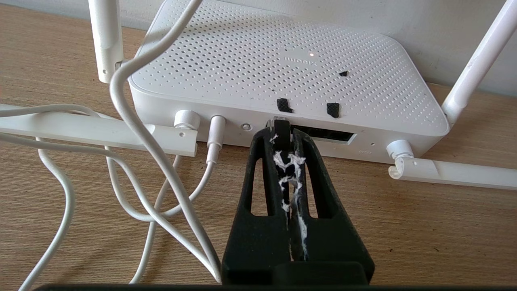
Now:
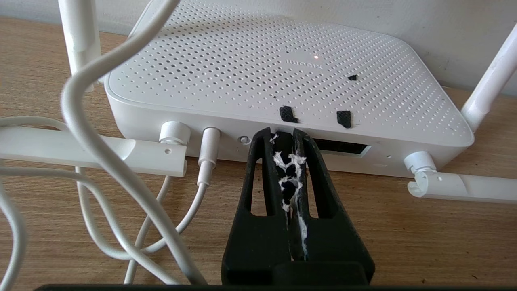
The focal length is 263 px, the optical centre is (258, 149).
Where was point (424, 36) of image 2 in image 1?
[415, 36]
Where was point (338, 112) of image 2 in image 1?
[328, 104]
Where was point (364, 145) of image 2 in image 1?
[351, 133]
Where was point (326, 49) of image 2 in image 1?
[322, 47]
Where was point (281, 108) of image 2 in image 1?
[278, 100]
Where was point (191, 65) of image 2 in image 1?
[201, 61]
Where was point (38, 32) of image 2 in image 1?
[63, 28]
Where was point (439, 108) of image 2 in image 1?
[420, 102]
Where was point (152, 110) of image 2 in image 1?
[168, 100]
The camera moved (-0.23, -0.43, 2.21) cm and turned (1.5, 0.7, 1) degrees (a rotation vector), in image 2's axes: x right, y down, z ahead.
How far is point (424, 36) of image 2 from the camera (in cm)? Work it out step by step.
Same point in image 1: (415, 36)
Lens distortion: small
Corrected for the turn = (415, 36) rotated by (-1.5, -0.7, -1) degrees = (407, 42)
Parallax in x = 407 − 424 = -17 px
Pixels from centre = 407 − 258 = 149 px
Depth = (focal length × move right − pixels from centre × move ahead) / parallax = (263 × (-0.23) − 149 × 2.21) / (-17) = (-60.49 − 329.29) / (-17) = -389.78 / (-17) = 22.9 cm
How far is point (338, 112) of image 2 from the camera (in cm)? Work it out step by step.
Same point in image 1: (328, 104)
Lens distortion: small
Corrected for the turn = (328, 104) rotated by (-1.5, -0.7, -1) degrees = (324, 110)
Parallax in x = 324 − 338 = -14 px
Pixels from centre = 324 − 258 = 66 px
Depth = (focal length × move right − pixels from centre × move ahead) / parallax = (263 × (-0.23) − 66 × 2.21) / (-14) = (-60.49 − 145.86) / (-14) = -206.35 / (-14) = 14.7 cm
